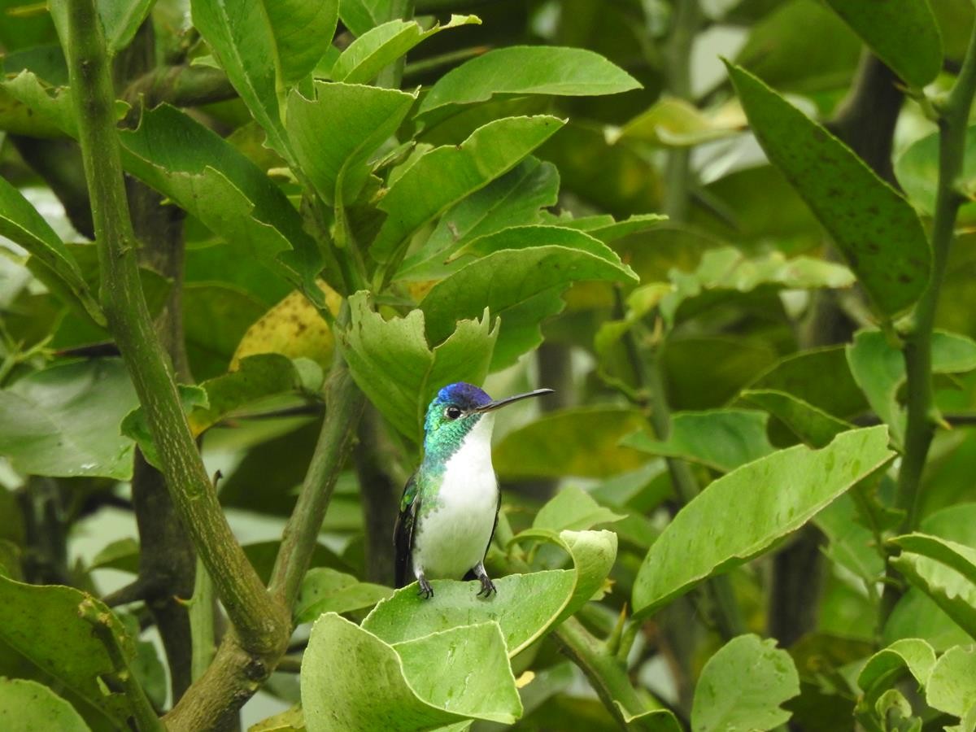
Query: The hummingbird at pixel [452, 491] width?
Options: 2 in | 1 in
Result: 1 in
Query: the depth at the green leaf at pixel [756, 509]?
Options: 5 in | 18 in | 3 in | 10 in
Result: 18 in
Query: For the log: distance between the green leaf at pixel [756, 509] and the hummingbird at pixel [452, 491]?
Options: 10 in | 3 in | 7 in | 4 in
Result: 4 in
